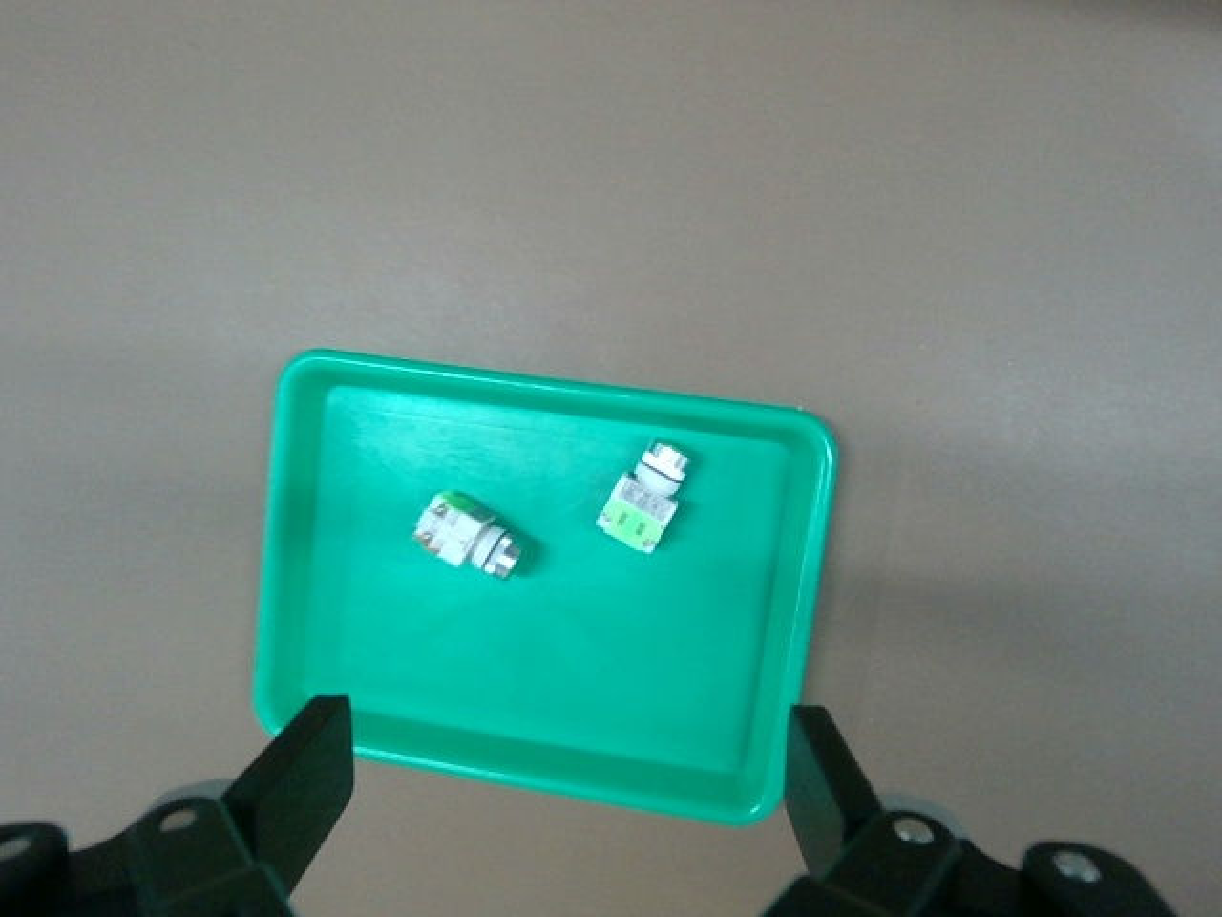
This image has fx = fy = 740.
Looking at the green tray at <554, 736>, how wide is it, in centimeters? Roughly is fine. Looks like 34 cm.
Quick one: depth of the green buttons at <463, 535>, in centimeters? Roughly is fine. Close to 43 cm.
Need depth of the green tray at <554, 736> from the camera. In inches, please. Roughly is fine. It's about 19 in away.
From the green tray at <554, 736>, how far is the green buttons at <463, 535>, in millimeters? Just about 150 mm.
